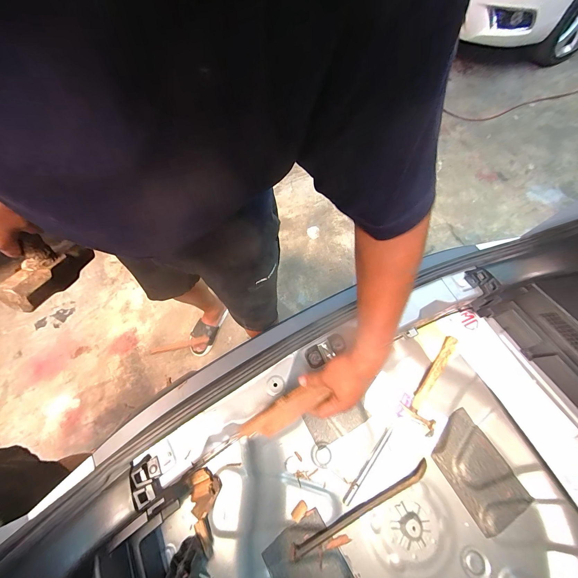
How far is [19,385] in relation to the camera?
1.109 metres

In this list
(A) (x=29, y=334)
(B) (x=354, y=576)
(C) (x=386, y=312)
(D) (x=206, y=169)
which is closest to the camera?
(C) (x=386, y=312)

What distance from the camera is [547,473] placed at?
575 mm

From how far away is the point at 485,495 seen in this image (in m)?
0.615

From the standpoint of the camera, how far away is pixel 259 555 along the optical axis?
0.555 m

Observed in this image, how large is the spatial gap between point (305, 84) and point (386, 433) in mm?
761

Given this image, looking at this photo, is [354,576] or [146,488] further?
[354,576]

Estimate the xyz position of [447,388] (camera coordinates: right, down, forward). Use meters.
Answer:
(0.404, 0.254, 0.672)

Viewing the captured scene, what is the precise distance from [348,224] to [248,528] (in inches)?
52.93

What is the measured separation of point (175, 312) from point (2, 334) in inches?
30.27

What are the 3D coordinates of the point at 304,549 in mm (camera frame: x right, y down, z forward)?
(33, 566, 571)

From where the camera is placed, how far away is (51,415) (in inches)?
42.09

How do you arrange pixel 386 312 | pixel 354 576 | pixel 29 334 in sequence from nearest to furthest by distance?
1. pixel 386 312
2. pixel 354 576
3. pixel 29 334

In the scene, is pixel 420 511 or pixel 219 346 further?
pixel 219 346

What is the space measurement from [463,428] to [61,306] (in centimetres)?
167.8

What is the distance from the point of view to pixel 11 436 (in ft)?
3.384

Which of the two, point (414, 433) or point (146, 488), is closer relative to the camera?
point (146, 488)

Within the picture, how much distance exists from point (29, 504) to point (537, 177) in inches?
92.11

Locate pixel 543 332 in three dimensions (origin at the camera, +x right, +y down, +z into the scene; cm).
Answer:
(59.7, 10.2, 61.7)

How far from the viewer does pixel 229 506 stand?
55.9cm

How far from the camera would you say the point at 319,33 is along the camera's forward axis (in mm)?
304

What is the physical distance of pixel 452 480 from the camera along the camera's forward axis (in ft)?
2.064

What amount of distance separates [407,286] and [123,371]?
1268 mm
